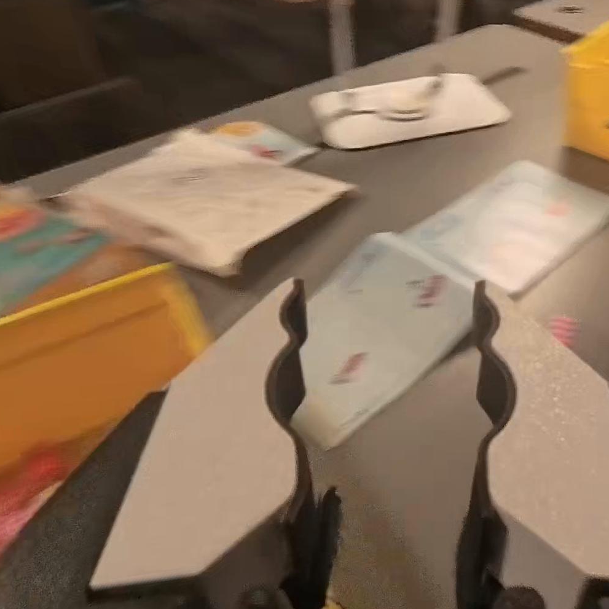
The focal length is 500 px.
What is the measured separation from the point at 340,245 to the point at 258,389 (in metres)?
0.398

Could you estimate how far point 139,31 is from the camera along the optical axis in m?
3.326

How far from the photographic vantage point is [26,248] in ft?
1.439

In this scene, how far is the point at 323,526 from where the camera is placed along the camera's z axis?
291mm

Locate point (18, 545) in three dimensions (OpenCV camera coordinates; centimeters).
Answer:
(-3.7, 3.3, 7.3)

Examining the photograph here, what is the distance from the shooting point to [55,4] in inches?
100.91

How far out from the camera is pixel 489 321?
0.117 metres

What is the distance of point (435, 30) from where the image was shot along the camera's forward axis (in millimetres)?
2727

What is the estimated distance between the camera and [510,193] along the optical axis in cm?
49.4

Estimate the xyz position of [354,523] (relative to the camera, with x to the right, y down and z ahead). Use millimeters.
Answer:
(34, 134, 292)

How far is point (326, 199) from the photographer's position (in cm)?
50.1

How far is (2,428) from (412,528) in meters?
0.267

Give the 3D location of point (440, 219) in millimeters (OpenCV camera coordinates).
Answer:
(141, -84, 483)

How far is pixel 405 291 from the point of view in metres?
0.404
